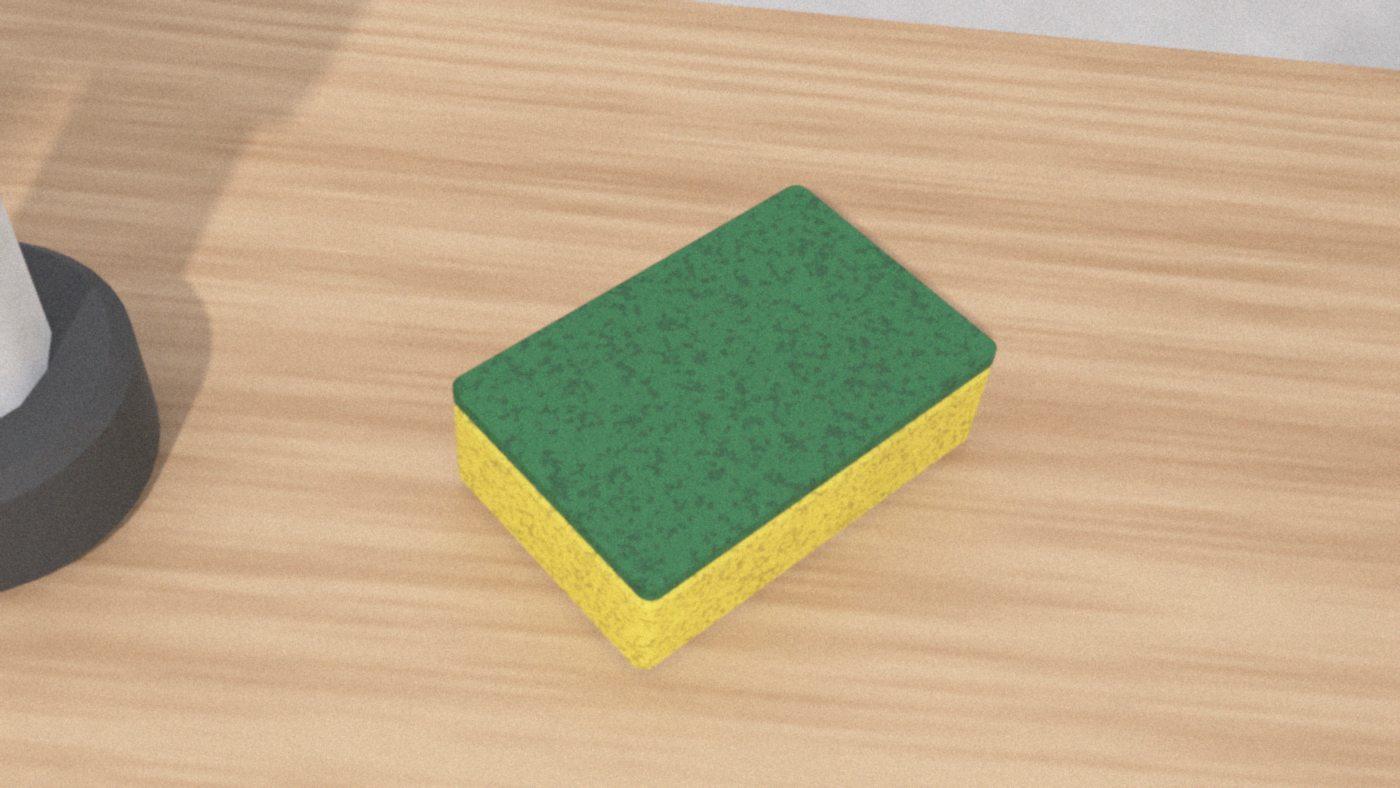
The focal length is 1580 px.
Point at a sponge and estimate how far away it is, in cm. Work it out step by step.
Pixel: (717, 418)
Edge pixels: (522, 545), (904, 268)
Size in the image = √((904 − 522)² + (545 − 268)²) = 472 px
Physical size ≈ 10.5 cm
Depth = focal length × physical size / size in the image = 1580 × 10.5 / 472 = 35.1 cm
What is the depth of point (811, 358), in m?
0.336
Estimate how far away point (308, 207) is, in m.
0.400
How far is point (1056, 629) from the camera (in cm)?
33.7
